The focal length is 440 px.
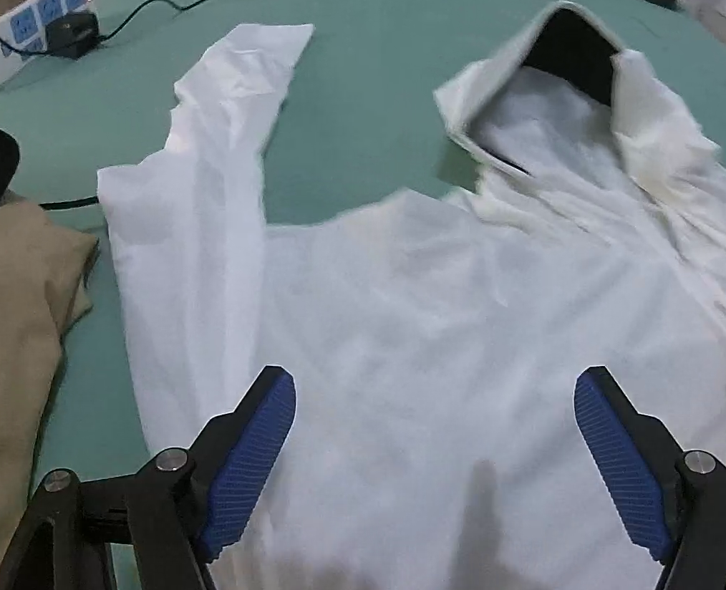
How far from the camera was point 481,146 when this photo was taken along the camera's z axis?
0.263m

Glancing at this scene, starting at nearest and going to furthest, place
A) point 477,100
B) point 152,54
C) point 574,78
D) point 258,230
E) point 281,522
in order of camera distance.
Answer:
point 281,522 → point 258,230 → point 477,100 → point 574,78 → point 152,54

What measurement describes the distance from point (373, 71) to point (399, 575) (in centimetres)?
36.7

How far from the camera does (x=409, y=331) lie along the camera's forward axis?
0.194m

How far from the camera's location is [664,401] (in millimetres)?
185

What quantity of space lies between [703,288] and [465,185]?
7.01 inches

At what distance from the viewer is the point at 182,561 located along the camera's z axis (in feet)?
0.186

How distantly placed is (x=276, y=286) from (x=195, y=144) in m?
0.111

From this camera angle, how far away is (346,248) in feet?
0.702

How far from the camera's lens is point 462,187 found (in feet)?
0.895

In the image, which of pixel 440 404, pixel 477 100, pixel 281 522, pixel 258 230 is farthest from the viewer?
pixel 477 100

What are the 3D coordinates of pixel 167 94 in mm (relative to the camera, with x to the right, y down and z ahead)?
(-168, -158, 314)

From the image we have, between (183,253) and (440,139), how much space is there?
197mm

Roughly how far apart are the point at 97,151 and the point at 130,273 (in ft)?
0.480

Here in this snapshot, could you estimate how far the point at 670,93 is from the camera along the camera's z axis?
26.8 centimetres

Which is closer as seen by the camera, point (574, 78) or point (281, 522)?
point (281, 522)

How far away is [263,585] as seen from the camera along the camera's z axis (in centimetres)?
13.2

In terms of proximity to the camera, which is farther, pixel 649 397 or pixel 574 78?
pixel 574 78

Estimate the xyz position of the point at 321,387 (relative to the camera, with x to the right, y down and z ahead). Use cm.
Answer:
(-1.8, 3.8, 17.9)

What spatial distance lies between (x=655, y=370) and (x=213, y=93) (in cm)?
33.5

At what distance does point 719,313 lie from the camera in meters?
0.219

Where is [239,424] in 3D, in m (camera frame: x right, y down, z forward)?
(-0.027, 0.028, 0.092)

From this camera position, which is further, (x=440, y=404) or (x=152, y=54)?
(x=152, y=54)
